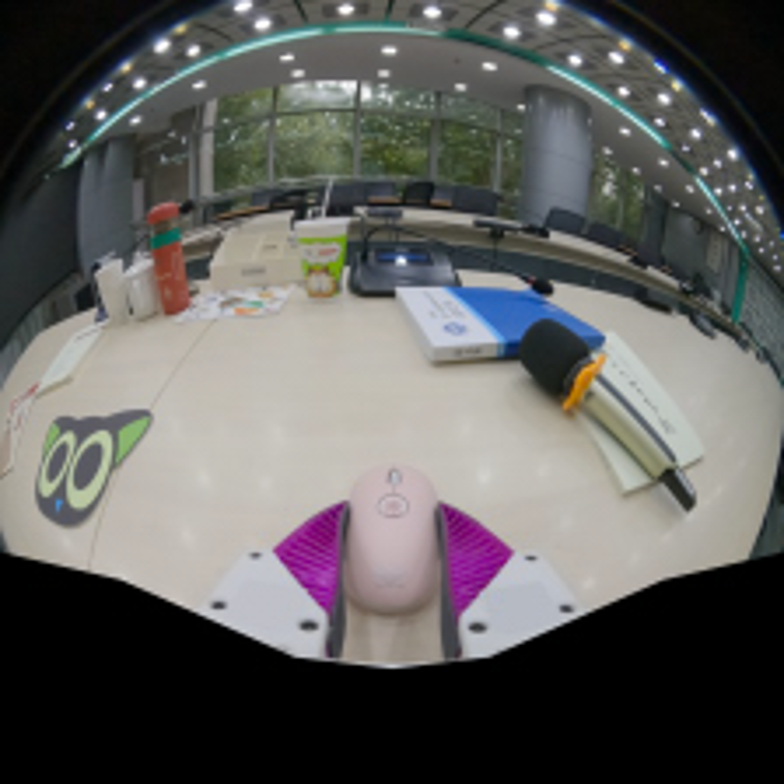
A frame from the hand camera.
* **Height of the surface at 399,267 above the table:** 4.2 centimeters
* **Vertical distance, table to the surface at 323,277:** 4.6 centimeters
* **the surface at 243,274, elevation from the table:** 3.0 centimeters
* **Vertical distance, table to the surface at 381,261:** 4.6 centimeters
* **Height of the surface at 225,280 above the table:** 2.3 centimeters
